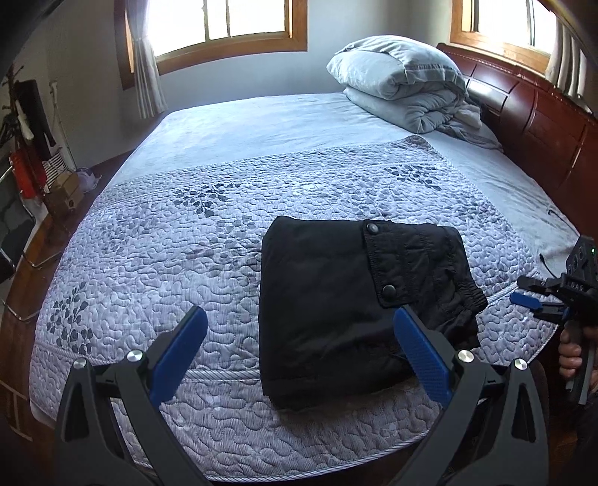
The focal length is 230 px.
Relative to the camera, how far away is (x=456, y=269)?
27.5 cm

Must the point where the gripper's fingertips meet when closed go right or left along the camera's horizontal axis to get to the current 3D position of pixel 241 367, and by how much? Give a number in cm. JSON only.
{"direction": "left", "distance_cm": 8.0}

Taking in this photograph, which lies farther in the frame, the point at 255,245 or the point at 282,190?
the point at 282,190

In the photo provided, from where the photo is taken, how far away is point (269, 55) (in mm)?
1371

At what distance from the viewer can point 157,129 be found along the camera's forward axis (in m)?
0.985

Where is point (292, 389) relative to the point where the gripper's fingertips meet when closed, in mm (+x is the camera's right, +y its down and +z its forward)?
(-8, 113, 85)

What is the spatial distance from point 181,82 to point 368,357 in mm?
2179

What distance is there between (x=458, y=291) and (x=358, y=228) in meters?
0.169

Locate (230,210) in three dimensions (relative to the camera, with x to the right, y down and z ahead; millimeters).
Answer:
(-160, -93, 507)

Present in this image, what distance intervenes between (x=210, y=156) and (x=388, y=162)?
1.957 feet

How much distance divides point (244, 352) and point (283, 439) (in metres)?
0.132

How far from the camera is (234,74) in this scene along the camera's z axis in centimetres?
143.3

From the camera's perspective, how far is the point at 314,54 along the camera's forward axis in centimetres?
141.0

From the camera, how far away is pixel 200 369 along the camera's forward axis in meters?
0.271

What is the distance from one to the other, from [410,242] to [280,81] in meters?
1.907

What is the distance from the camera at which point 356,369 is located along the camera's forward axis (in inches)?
8.58

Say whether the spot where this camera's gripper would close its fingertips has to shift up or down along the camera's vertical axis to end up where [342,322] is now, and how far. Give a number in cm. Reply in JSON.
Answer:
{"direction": "down", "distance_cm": 4.3}

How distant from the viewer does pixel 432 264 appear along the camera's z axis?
27.2cm

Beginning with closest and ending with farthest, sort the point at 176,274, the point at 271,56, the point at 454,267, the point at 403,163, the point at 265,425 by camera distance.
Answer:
1. the point at 265,425
2. the point at 454,267
3. the point at 176,274
4. the point at 403,163
5. the point at 271,56

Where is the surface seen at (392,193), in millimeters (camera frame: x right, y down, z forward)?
(233, -144, 535)

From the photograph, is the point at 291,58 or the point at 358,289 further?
the point at 291,58

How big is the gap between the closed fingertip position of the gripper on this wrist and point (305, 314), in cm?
12.3

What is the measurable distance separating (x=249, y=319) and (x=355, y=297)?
16.4 cm

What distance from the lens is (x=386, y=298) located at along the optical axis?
25.2 cm

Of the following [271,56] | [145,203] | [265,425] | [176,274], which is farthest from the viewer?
[271,56]

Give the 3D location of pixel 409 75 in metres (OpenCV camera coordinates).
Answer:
(0.505, -0.811, 0.747)

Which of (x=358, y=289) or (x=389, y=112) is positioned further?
(x=389, y=112)
